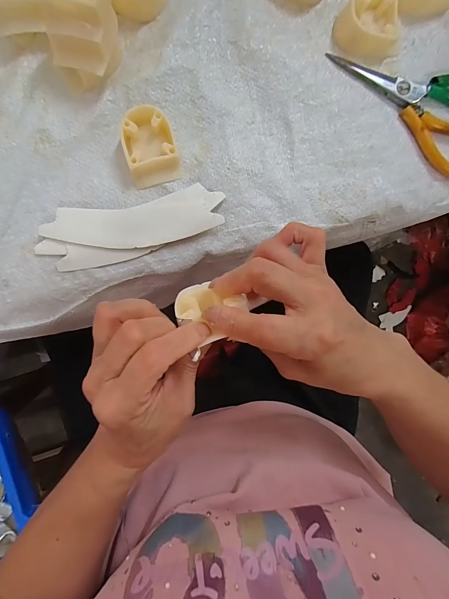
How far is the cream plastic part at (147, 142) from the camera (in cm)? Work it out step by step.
Opposite edges: (136, 106), (160, 184)
Actual size ≈ 7.1 cm
Size in the image = √((160 − 136)² + (184 − 106)²) = 82 px
Focal length ≈ 290 px
Distance from the camera = focal length × actual size ÷ size in the image = 290 × 7.1 ÷ 82 = 25.1 cm
